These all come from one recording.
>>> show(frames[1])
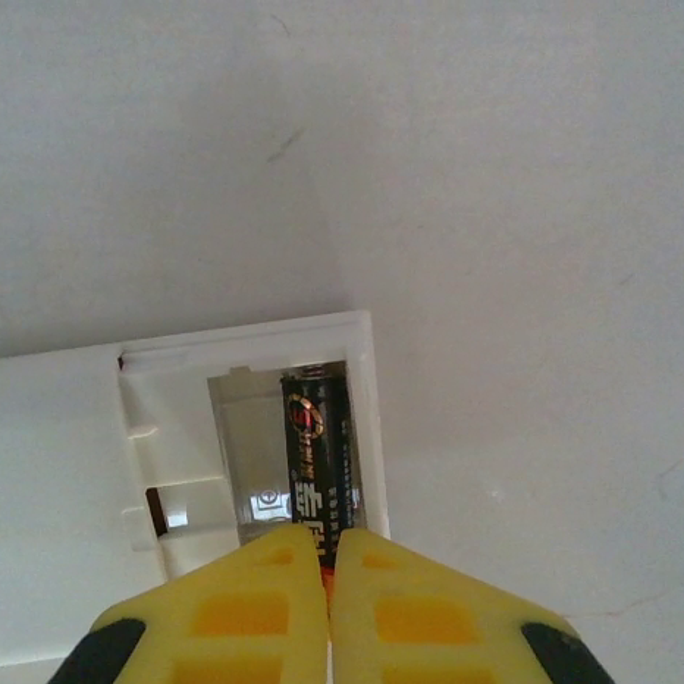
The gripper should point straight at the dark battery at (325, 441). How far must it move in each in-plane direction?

left by 0.1cm, up by 2.2cm

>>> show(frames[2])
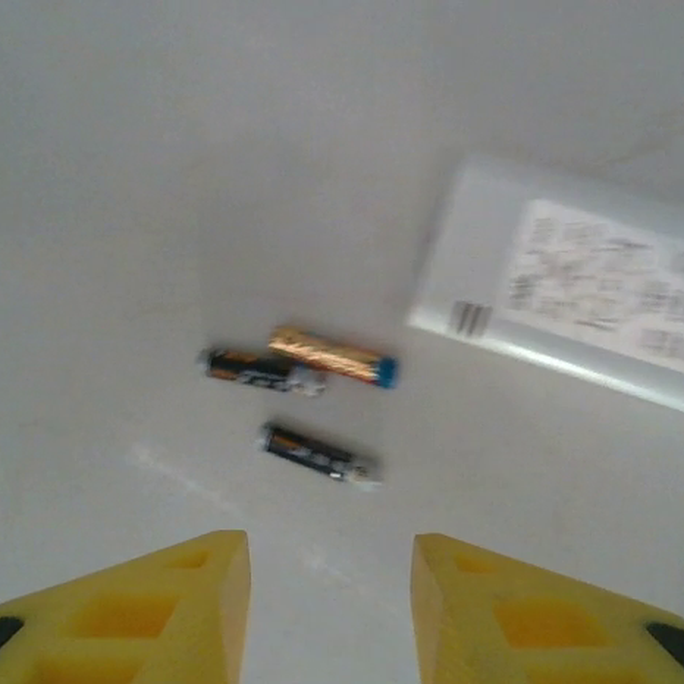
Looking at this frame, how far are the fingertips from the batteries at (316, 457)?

9.7cm

